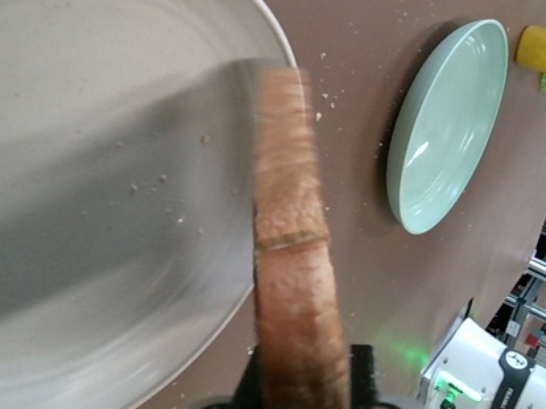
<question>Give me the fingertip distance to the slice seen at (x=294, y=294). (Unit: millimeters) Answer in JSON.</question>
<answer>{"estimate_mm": 52}</answer>
